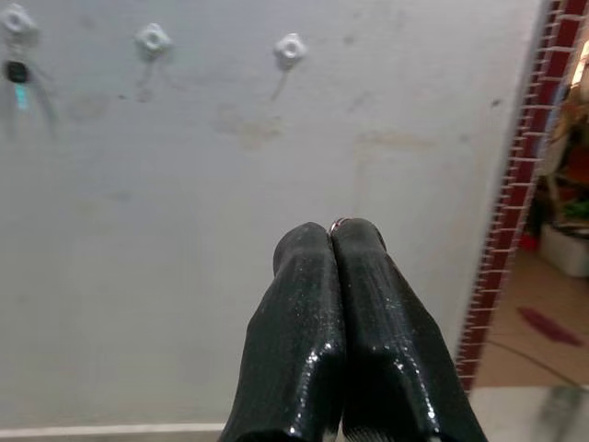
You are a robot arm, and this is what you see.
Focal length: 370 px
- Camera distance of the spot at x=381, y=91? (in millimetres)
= 701
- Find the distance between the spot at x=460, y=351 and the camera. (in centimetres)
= 89.4
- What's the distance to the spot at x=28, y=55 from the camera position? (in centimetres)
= 63.0
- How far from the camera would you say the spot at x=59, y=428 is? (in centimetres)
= 90.5
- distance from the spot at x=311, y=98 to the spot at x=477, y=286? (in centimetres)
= 56.7
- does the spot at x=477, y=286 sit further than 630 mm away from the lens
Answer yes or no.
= Yes.
